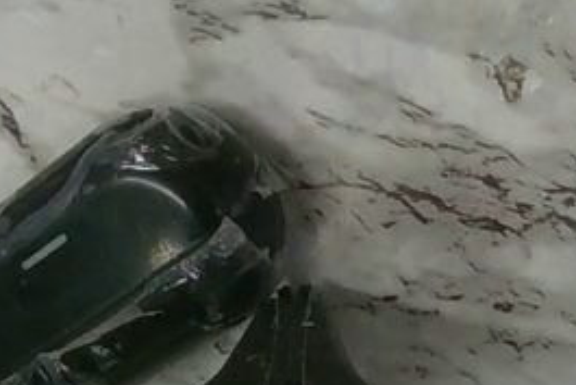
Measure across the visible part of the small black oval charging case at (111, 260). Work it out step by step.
Actual size ≈ 3.6 cm
Edges: (52, 166), (171, 356)
Size in pixels = √((171 - 52)² + (356 - 166)²) = 224 px
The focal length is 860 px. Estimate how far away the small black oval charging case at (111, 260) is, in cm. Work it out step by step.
Distance = focal length × actual size / size in pixels = 860 × 3.6 / 224 = 13.8 cm
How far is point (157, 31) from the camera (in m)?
0.148
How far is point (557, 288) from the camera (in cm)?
14.2
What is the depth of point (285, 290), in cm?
15.0
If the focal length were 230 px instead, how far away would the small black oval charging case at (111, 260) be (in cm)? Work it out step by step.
Distance = focal length × actual size / size in pixels = 230 × 3.6 / 224 = 3.7 cm
